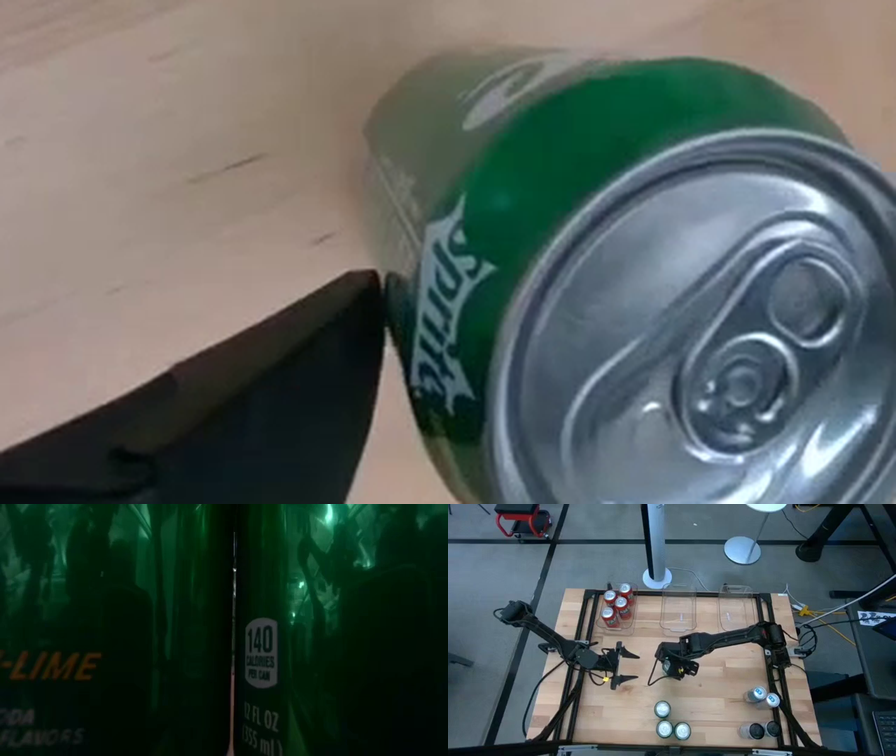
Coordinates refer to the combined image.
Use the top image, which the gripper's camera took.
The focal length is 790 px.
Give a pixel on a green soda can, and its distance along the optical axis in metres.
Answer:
(621,328), 0.088 metres

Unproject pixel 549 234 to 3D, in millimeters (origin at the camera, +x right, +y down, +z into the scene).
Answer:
(11, -2, 84)

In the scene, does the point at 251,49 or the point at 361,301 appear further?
the point at 251,49

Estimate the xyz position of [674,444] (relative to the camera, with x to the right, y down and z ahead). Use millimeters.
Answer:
(27, 23, 94)

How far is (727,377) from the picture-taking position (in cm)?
9.2

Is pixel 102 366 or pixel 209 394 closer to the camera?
pixel 209 394

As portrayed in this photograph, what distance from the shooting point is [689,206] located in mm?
85

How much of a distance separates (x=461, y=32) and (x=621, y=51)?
45 mm

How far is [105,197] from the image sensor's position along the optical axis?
0.194 m

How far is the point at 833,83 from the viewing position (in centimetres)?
22.2

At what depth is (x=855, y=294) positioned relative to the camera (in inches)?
3.58

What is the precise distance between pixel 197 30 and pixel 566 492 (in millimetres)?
144

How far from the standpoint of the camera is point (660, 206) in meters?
0.085

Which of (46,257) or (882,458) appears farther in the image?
(46,257)

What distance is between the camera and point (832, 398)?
95 millimetres

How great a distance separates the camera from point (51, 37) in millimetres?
184

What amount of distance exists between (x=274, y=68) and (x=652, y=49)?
3.91 inches

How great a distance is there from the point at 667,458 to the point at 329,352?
0.136 feet
